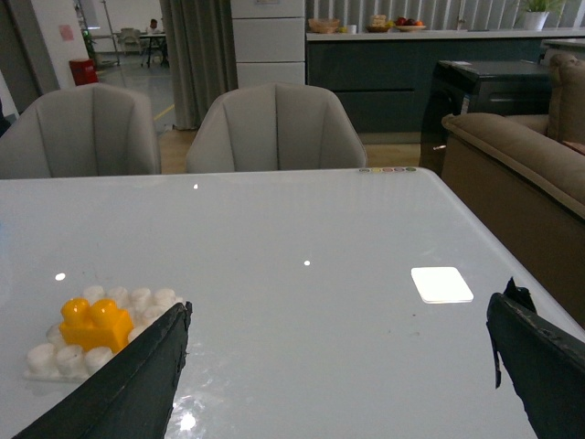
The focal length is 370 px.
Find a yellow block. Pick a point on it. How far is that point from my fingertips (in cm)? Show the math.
Where the fingertips would meet: at (321, 305), depth ≈ 10.0 cm
Yellow block: at (91, 322), depth ≈ 38.4 cm
Forward = object depth - fingertip depth = 38.4 - 10.0 = 28.4 cm
Right of the fingertips ≈ -22.2 cm
Down from the fingertips ≈ 8.2 cm
Straight-line distance = √(forward² + right² + down²) = √(28.4² + (-22.2)² + 8.2²) = 37.0 cm
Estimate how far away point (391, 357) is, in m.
0.409
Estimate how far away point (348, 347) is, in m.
0.422
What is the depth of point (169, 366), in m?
0.087
